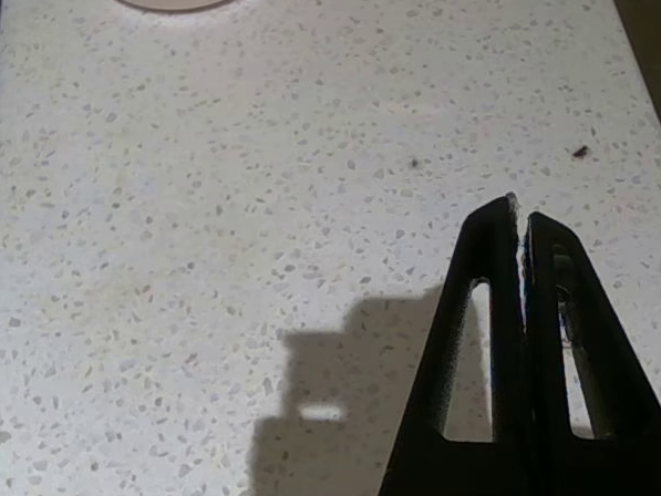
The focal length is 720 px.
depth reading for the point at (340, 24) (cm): 35.5
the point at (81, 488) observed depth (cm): 27.5
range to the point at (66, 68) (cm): 36.3
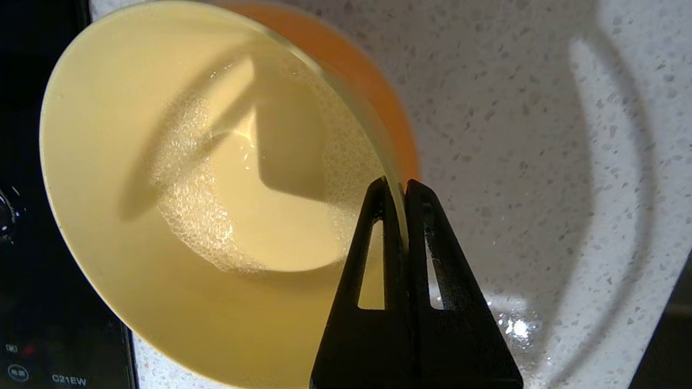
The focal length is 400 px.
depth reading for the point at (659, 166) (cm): 18.5
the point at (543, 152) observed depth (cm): 18.8
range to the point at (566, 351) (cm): 22.1
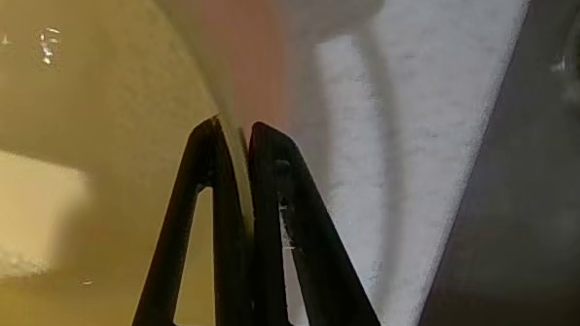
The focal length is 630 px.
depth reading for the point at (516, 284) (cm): 60.7
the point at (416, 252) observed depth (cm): 27.7
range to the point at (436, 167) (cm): 26.8
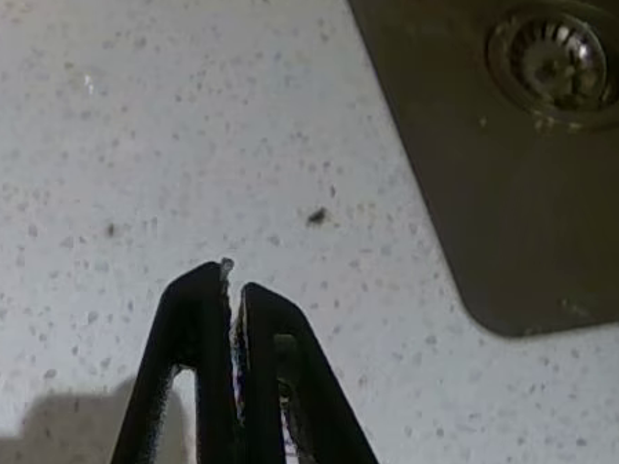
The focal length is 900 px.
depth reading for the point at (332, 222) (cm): 33.1
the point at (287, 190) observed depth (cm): 33.5
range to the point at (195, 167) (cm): 33.4
